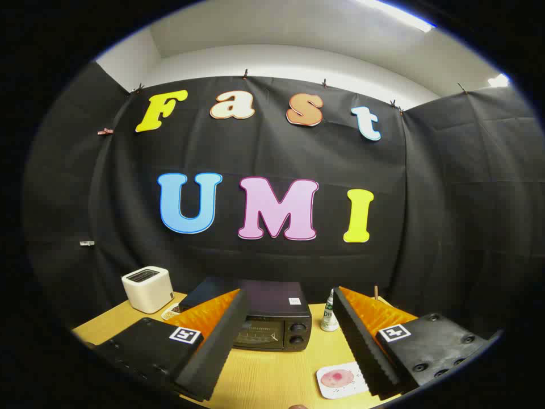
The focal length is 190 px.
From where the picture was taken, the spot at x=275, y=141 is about 866 mm away.
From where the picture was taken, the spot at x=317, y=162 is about 881 mm away.
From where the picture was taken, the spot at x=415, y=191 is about 881 mm away.
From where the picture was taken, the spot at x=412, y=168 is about 911 mm away.
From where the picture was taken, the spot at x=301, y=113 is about 894 mm away.
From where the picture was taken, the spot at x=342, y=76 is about 960 mm away.
